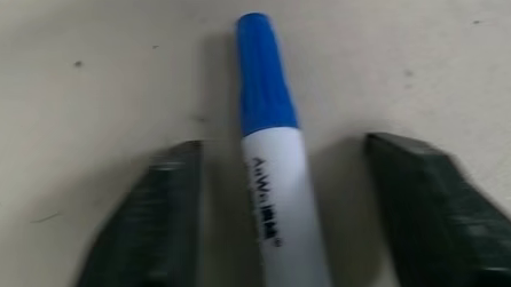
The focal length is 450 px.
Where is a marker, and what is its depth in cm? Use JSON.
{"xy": [268, 170], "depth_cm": 9.6}
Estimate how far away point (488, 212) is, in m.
0.069
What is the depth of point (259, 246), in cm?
9.4
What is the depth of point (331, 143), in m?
0.112
